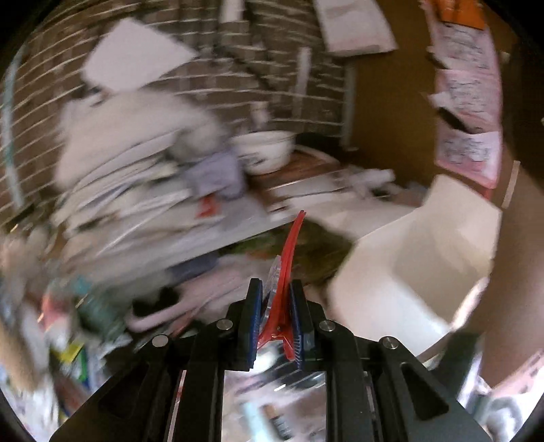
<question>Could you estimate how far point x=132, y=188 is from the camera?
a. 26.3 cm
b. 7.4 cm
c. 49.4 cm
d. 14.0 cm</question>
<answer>a. 26.3 cm</answer>
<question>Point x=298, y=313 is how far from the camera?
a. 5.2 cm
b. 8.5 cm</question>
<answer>b. 8.5 cm</answer>
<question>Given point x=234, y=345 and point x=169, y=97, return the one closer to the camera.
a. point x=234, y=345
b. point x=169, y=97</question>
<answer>a. point x=234, y=345</answer>
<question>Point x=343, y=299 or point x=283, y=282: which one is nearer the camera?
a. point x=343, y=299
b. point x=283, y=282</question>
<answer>b. point x=283, y=282</answer>
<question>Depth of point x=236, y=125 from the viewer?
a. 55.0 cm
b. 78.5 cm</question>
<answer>a. 55.0 cm</answer>
